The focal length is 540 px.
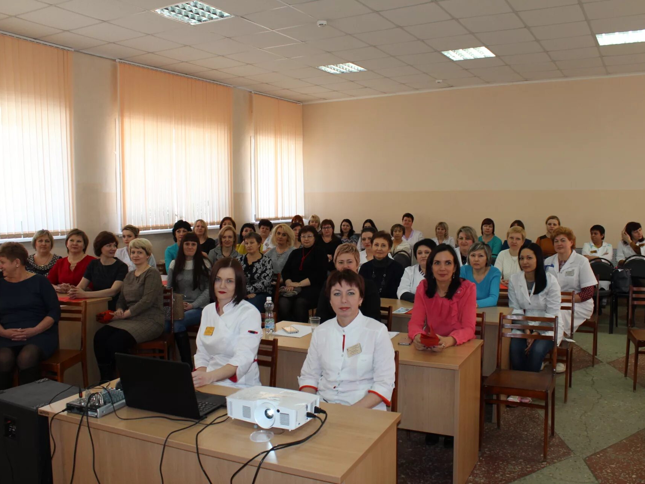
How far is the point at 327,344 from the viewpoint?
286cm

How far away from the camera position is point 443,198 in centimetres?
1017

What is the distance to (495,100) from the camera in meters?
9.54

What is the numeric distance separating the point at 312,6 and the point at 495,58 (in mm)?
3355

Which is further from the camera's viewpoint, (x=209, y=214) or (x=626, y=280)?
(x=209, y=214)

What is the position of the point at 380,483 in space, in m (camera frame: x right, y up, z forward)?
(0.23, -0.94, 2.11)

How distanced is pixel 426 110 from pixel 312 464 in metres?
9.16

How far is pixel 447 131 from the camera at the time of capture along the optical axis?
1002 centimetres

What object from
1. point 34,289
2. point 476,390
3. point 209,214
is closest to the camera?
point 476,390

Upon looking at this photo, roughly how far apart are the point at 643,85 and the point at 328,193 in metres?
5.93

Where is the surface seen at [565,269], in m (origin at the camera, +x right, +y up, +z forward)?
(2.46, -0.27, 5.46)

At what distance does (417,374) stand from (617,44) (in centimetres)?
604

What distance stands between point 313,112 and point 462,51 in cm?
443

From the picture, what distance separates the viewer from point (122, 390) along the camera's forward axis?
7.97ft

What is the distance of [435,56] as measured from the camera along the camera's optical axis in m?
7.76

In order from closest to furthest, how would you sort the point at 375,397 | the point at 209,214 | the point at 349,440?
the point at 349,440 → the point at 375,397 → the point at 209,214

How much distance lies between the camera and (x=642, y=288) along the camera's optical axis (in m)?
5.13

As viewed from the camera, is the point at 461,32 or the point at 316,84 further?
the point at 316,84

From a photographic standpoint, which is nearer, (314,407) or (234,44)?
(314,407)

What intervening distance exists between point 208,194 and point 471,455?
706 cm

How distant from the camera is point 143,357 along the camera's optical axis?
215 cm

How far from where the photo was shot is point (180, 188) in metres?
8.89

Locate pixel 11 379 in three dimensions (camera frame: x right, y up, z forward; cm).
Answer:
(-240, -106, 421)
